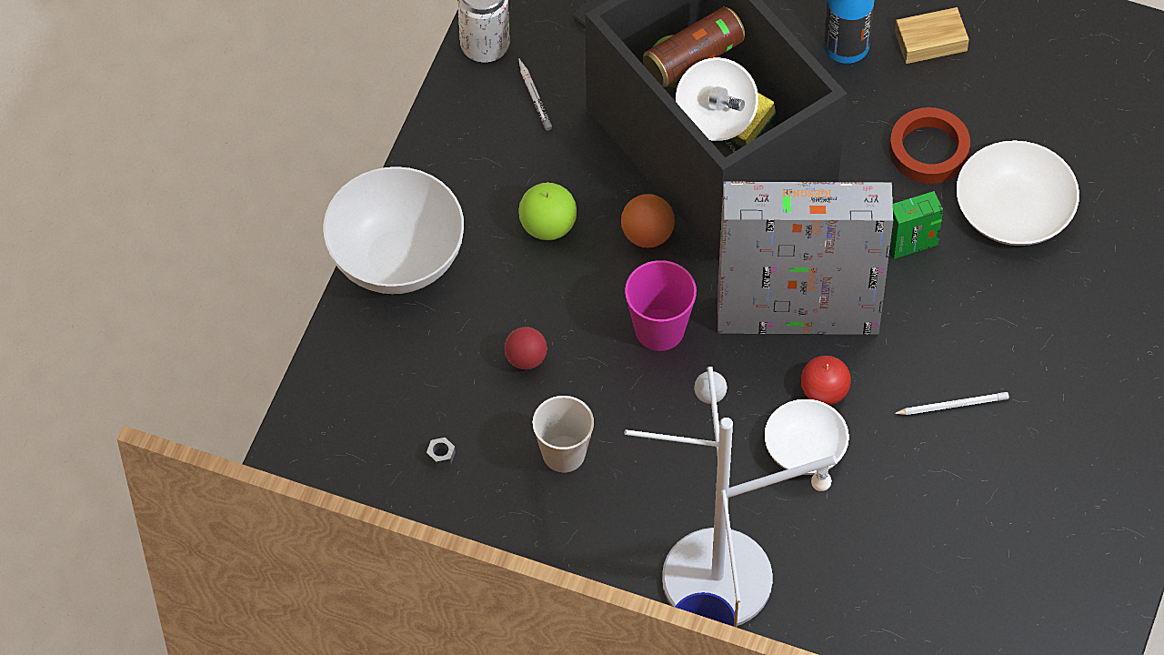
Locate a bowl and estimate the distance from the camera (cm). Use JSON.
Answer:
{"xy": [701, 88], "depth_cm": 482.4}

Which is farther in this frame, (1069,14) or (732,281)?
(1069,14)

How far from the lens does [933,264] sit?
15.998 ft

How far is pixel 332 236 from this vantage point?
15.916 ft

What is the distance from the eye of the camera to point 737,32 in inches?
190.44

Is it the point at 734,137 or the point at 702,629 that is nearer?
the point at 702,629

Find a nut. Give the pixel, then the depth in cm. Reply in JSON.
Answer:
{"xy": [438, 446], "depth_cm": 473.2}

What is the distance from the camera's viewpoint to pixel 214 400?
18.427 ft

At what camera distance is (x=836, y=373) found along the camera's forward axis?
186.08 inches

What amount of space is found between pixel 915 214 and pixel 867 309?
14.8 cm

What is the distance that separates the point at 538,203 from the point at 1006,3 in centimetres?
74.4

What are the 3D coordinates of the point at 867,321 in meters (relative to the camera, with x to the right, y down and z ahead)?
(0.372, -0.008, 4.793)

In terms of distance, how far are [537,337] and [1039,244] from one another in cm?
68.8

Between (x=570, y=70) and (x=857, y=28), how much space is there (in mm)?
396

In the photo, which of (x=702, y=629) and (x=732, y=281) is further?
(x=732, y=281)

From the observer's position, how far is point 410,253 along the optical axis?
4885 millimetres

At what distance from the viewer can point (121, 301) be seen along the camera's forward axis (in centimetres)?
570.7

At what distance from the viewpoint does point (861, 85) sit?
5022mm

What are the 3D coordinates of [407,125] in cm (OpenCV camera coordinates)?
(-23.6, -27.4, 499.3)
